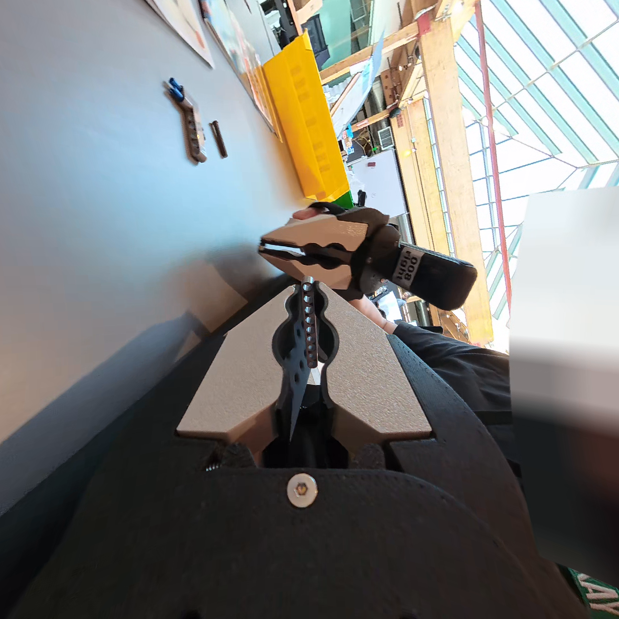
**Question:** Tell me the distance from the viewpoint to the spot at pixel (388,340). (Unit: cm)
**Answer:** The estimated depth of the spot at pixel (388,340) from the camera is 9.4cm.

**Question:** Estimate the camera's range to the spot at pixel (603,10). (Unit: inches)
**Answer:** From the viewpoint of this photo, the spot at pixel (603,10) is 150.2in away.

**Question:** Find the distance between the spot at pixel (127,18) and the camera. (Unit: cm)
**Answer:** The z-distance from the camera to the spot at pixel (127,18) is 16.5cm.

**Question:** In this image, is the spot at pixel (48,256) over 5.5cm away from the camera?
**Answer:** Yes.

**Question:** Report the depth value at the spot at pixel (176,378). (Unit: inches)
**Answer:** The range from the camera to the spot at pixel (176,378) is 3.1in.

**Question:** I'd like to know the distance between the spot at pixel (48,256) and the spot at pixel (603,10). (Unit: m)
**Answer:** Between the spot at pixel (48,256) and the spot at pixel (603,10), the distance is 7.238m.

